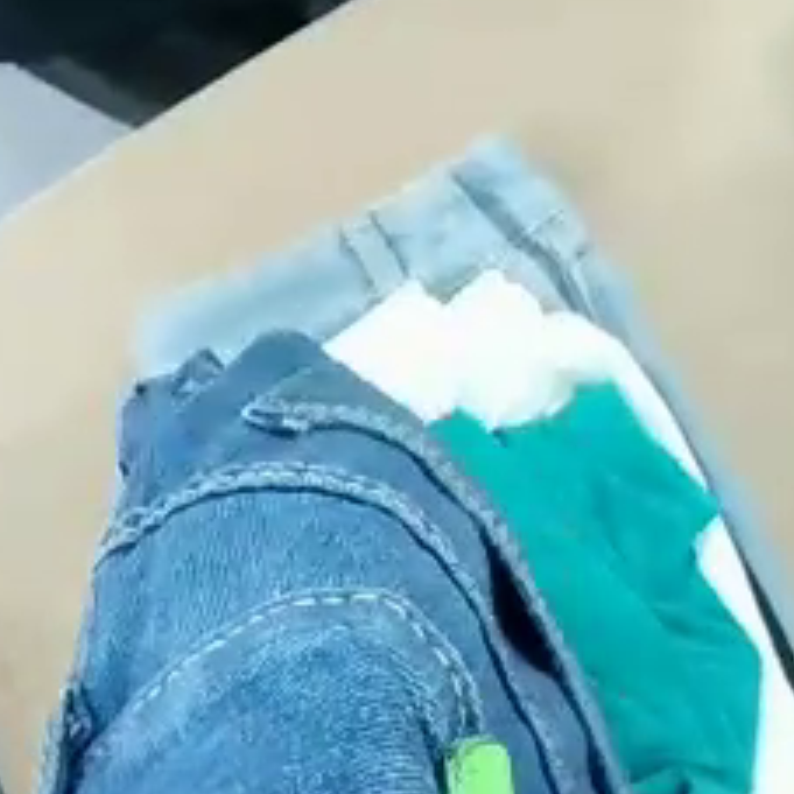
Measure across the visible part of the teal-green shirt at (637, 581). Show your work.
Actual size ≈ 15.2 cm
Edges: (546, 418), (751, 784)
Size in pixels = √((751 − 546)² + (784 − 418)²) = 420 px
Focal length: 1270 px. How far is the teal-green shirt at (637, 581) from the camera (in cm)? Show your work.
Distance from the camera = focal length × actual size ÷ size in pixels = 1270 × 15.2 ÷ 420 = 46.0 cm
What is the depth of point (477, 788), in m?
0.135
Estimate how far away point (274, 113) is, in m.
0.544
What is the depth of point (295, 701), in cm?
14.7
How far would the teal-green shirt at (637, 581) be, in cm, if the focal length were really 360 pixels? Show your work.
Distance from the camera = focal length × actual size ÷ size in pixels = 360 × 15.2 ÷ 420 = 13.0 cm
